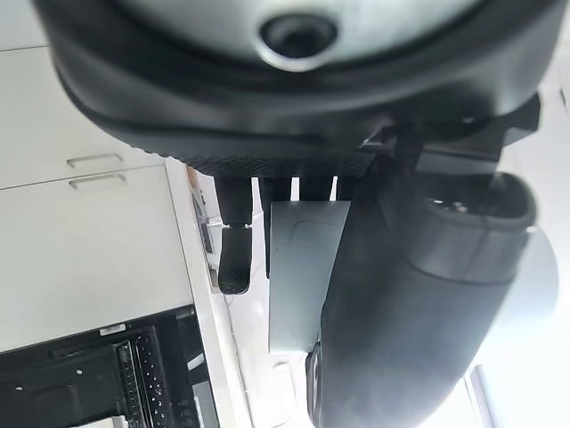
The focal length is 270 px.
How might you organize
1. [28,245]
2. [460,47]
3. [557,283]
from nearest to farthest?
[460,47]
[557,283]
[28,245]

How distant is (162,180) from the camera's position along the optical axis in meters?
0.708

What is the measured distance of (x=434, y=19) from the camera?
4.0 cm

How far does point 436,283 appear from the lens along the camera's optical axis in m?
0.056

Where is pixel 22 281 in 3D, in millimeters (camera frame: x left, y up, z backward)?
(627, -129, -610)

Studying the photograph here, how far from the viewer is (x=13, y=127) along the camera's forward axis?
650mm

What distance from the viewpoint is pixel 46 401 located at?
42.1 cm

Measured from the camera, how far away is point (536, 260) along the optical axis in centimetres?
10.5

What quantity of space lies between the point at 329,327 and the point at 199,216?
2.245 feet

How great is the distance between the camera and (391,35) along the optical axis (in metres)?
0.041

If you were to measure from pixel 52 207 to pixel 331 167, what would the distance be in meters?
0.812

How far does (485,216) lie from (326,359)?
63 mm

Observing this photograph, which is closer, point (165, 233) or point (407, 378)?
point (407, 378)

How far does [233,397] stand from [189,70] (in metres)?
0.753

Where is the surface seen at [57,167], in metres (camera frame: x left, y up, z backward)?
(0.587, 0.141, -0.659)

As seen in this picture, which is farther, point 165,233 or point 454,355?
point 165,233

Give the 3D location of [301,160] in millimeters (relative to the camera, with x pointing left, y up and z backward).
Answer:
(-1, 22, -90)

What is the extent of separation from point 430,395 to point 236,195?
4.61 inches

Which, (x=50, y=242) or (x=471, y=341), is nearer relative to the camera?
(x=471, y=341)

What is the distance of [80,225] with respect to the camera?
0.652m

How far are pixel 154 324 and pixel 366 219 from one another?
73.0 centimetres

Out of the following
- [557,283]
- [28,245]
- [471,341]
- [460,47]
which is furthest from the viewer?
[28,245]

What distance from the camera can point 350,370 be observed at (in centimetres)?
7.7
